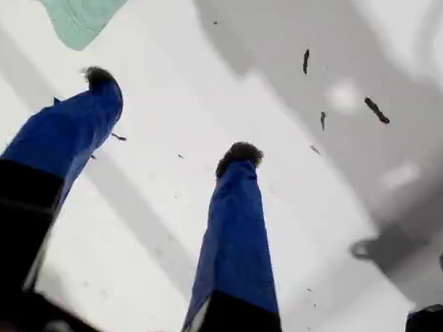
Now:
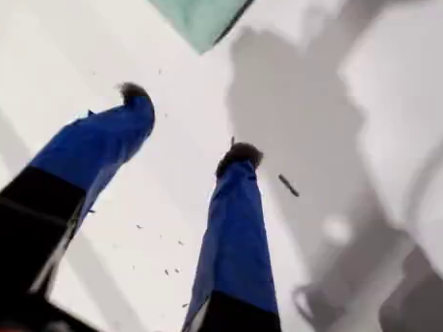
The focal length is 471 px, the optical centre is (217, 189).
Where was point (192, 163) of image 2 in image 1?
[246, 92]
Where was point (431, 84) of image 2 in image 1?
out of view
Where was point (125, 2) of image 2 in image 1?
out of view
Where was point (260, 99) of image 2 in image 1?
[338, 7]
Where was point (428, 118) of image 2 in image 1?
out of view
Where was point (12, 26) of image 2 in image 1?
out of view
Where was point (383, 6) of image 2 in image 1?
out of view
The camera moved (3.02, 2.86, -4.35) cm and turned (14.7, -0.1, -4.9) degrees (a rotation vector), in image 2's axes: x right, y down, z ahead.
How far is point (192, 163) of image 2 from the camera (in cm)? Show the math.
In image 1: (246, 92)
Lens distortion: small
Corrected for the turn = (246, 92) rotated by (-14.7, 0.1, 4.9) degrees = (249, 217)
Disparity in x = 249 - 192 = 57 px
Pixels from centre = 249 - 217 = 32 px
Depth = (focal length × move right - pixels from centre × move ahead) / disparity = (471 × 3.02 - 32 × (-4.35)) / 57 = (1422.42 - (-139.2)) / 57 = 1561.62 / 57 = 27.4 cm
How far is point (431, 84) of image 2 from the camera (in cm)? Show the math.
In image 1: out of view, so can't triangulate
Depth by eye ≈ 20.5 cm
